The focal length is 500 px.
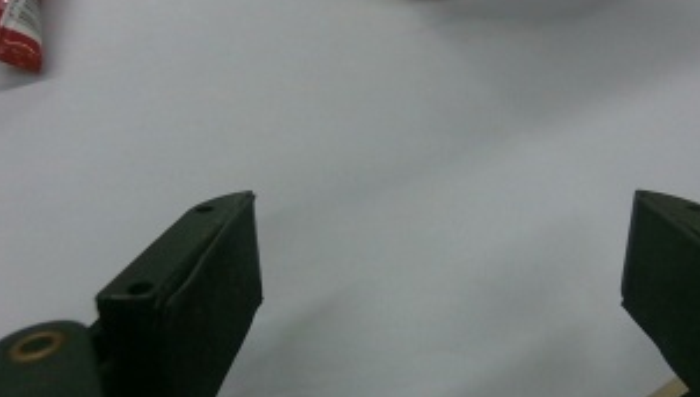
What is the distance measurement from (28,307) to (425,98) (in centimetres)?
11.8

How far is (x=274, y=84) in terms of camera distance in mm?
166

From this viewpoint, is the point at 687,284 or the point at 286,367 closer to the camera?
the point at 687,284

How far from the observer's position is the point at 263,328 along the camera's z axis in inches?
4.60

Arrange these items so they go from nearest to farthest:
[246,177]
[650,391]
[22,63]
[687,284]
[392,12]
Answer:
[687,284] → [650,391] → [246,177] → [22,63] → [392,12]

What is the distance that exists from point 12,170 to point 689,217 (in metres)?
0.166

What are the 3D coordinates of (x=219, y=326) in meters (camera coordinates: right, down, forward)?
(-0.020, 0.020, 0.082)

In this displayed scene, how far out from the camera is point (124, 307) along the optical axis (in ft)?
0.215

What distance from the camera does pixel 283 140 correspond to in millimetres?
151

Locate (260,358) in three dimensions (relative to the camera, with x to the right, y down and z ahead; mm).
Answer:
(-19, 35, 113)

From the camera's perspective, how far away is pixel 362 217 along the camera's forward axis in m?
0.134

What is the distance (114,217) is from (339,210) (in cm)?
5.8

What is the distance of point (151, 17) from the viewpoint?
0.626 feet

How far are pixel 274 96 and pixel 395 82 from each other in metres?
0.039

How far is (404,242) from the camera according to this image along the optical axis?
5.04 inches

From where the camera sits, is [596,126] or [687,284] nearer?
[687,284]

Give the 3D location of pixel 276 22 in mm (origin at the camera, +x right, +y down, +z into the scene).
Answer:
(-26, -65, 187)

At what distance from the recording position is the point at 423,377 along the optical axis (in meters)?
0.108

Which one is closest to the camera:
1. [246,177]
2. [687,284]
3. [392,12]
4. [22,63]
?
[687,284]

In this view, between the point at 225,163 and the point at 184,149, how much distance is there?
14 millimetres

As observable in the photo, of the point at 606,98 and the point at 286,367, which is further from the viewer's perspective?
the point at 606,98

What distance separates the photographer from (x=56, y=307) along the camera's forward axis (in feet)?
0.402

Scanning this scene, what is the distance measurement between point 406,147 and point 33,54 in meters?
0.122
